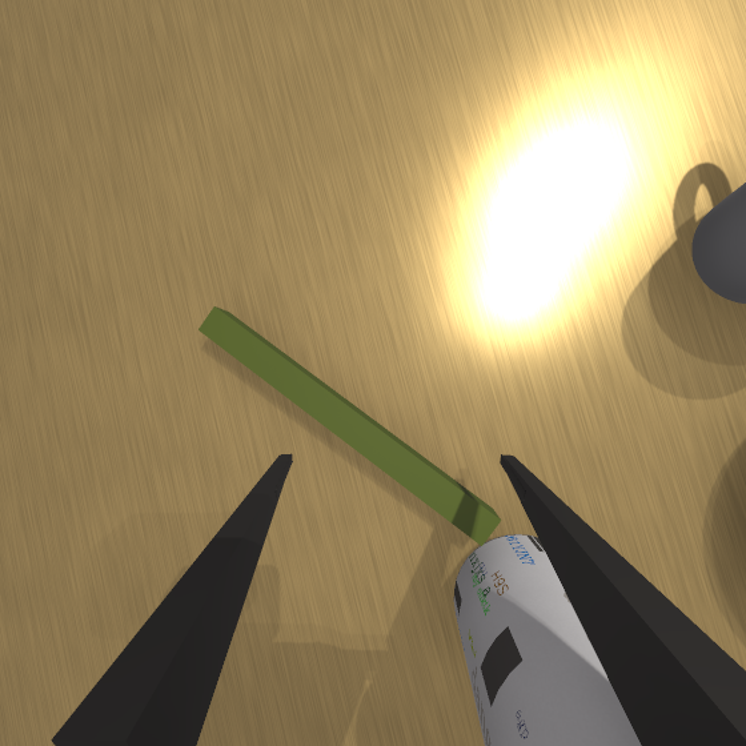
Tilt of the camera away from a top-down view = 6 degrees
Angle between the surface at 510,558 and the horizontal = 90 degrees
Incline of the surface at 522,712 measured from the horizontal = 90 degrees
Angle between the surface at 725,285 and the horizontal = 79 degrees
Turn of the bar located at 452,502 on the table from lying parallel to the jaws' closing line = 36 degrees
